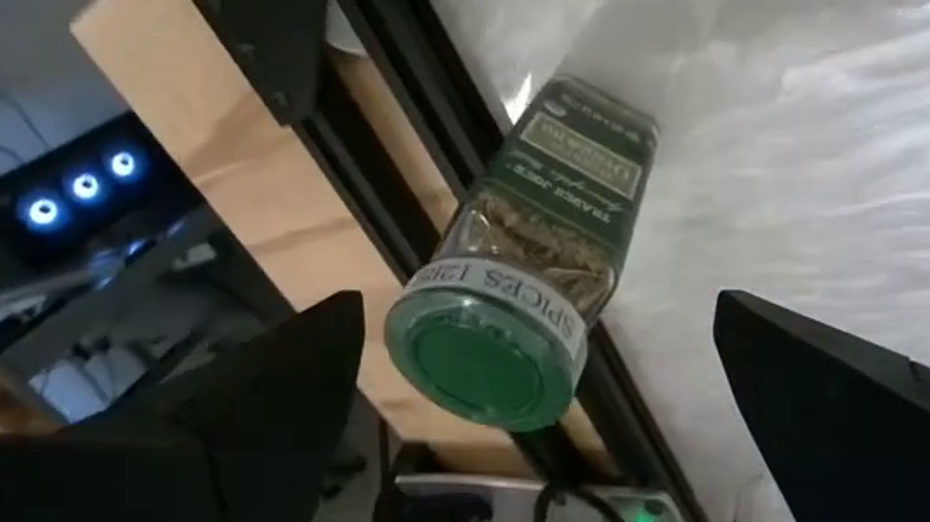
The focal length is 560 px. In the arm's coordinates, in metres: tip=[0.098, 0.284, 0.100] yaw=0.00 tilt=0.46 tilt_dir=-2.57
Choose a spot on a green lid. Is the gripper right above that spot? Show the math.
Green lid: at (483, 371)
Where the gripper would land: (554, 288)
Error right in the picture: about -0.011 m
Error up in the picture: about -0.015 m
Picture right, in the arm's axes = (cos(yaw), sin(yaw)) = (cos(0.00), sin(0.00)) = (1.000, 0.000)
Picture up, in the arm's axes = (-sin(yaw), cos(yaw)) = (0.000, 1.000)
Move = error right * picture right + error up * picture up = -0.011 * (1.000, 0.000) + (-0.015) * (0.000, 1.000) = (-0.011, -0.015) m
Goal = tip + move = (0.098, 0.284) + (-0.011, -0.015) = (0.087, 0.269) m
Distance to move = sqrt((-0.011)^2 + (-0.015)^2) = 0.019 m
Lined up (within 0.02 m)? 0.019 < 0.02, so yes
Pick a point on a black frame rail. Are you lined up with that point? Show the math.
Black frame rail: at (424, 87)
Where the gripper would land: (554, 288)
Error right in the picture: about -0.068 m
Error up in the picture: about 0.008 m
Picture right, in the arm's axes = (cos(yaw), sin(yaw)) = (cos(0.00), sin(0.00)) = (1.000, 0.000)
Picture up, in the arm's axes = (-sin(yaw), cos(yaw)) = (0.000, 1.000)
Move = error right * picture right + error up * picture up = -0.068 * (1.000, 0.000) + 0.008 * (0.000, 1.000) = (-0.068, 0.008) m
Goal = tip + move = (0.098, 0.284) + (-0.068, 0.008) = (0.030, 0.292) m
Distance to move = sqrt((-0.068)^2 + 0.008^2) = 0.068 m
Lined up (within 0.02 m)? 0.068 >= 0.02, so no
